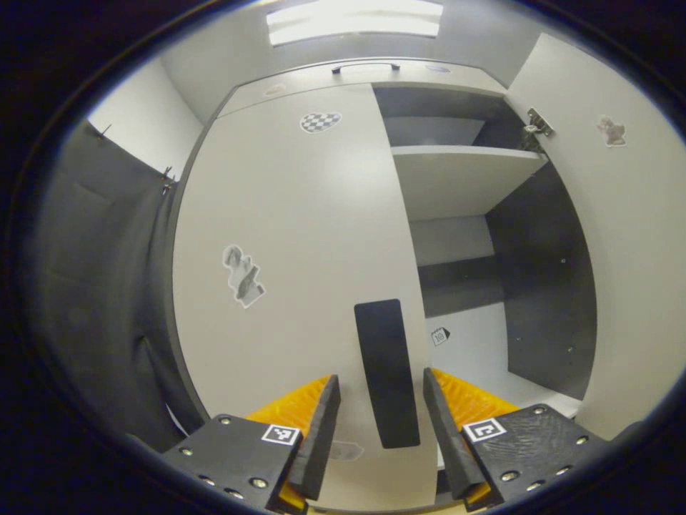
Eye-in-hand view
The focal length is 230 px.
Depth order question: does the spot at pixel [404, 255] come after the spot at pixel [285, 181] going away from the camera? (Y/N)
N
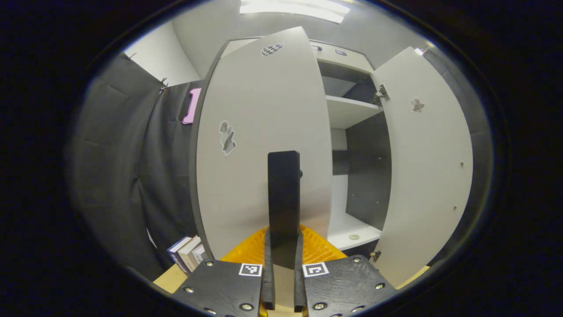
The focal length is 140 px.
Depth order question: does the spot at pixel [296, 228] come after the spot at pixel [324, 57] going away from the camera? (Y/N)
N
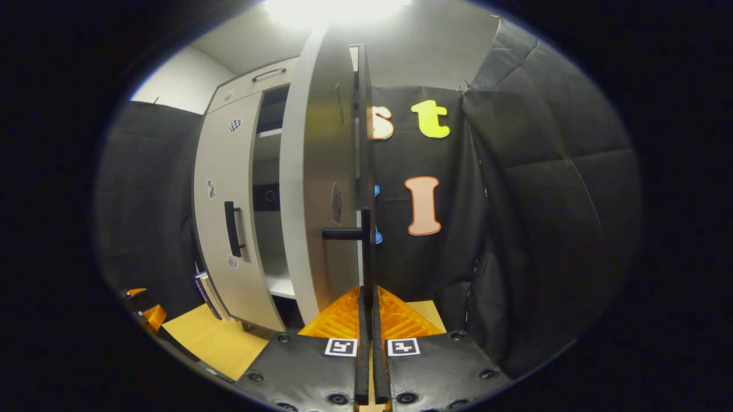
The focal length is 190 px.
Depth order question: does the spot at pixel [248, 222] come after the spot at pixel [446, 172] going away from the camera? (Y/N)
N
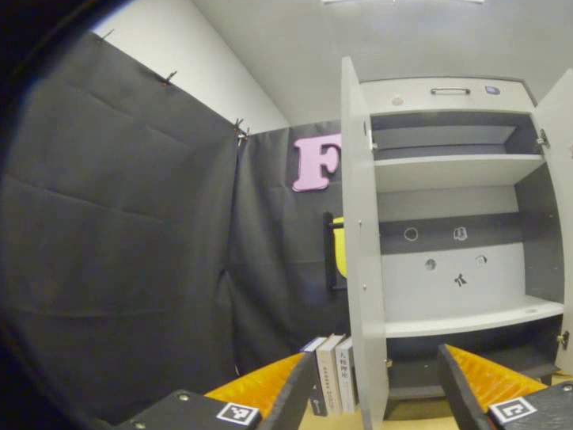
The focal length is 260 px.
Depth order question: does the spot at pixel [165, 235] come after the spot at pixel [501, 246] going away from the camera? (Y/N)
Y
